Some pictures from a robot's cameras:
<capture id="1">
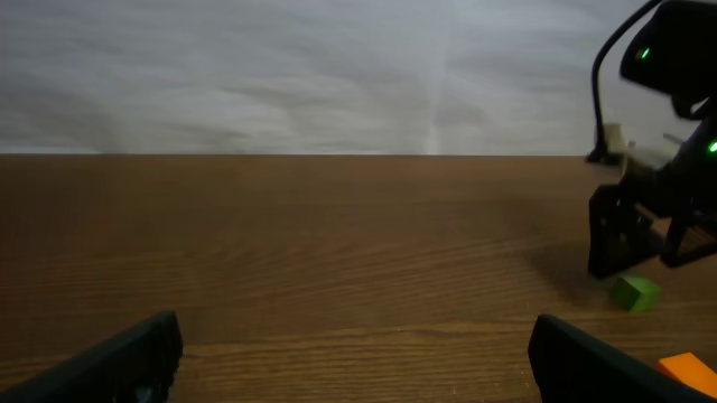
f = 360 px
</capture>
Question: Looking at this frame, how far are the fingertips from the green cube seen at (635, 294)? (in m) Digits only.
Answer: 0.378

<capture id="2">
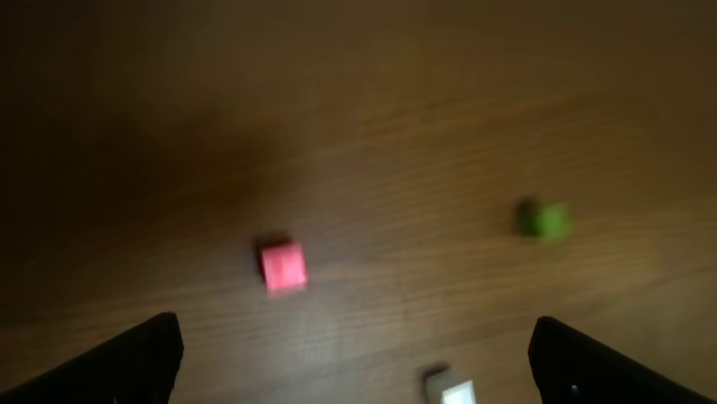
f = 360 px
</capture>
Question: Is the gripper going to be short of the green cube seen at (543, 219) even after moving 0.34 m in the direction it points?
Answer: No

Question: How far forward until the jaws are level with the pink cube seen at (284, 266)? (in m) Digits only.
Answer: 0.140

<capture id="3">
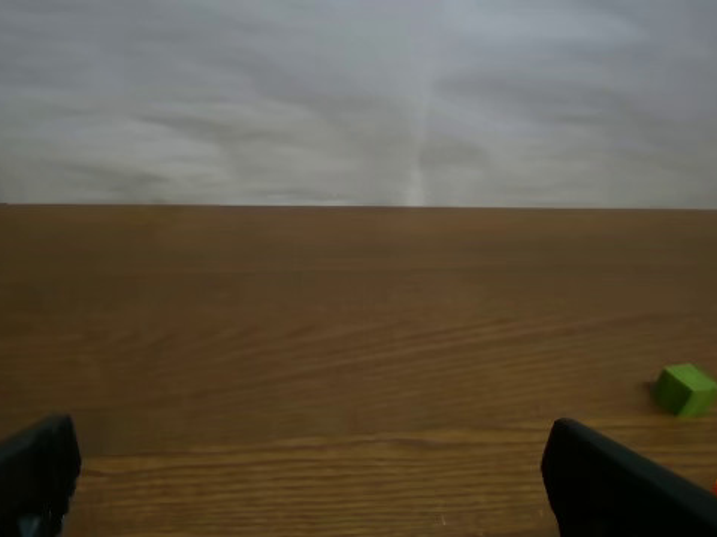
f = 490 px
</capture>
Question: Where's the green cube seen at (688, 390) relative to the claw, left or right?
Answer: right

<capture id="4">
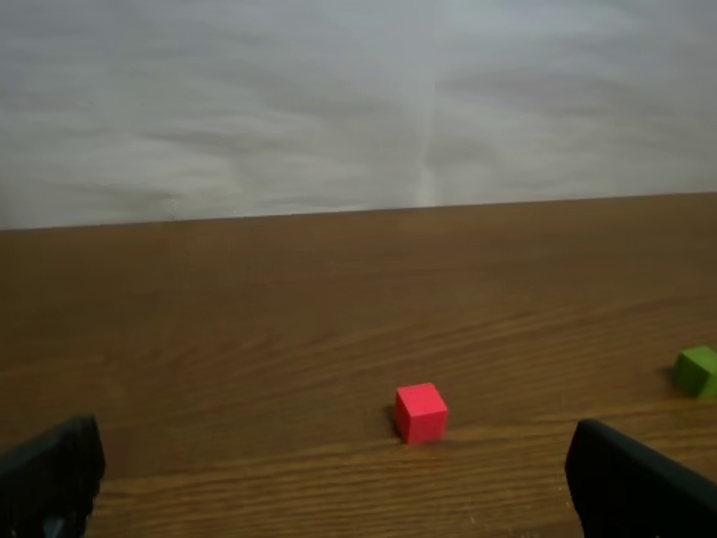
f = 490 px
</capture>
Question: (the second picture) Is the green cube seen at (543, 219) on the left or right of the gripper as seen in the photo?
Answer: right

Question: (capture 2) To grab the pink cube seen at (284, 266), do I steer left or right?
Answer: left

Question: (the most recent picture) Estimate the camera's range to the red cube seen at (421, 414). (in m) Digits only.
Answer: 0.308

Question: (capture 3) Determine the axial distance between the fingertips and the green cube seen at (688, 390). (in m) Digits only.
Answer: 0.209

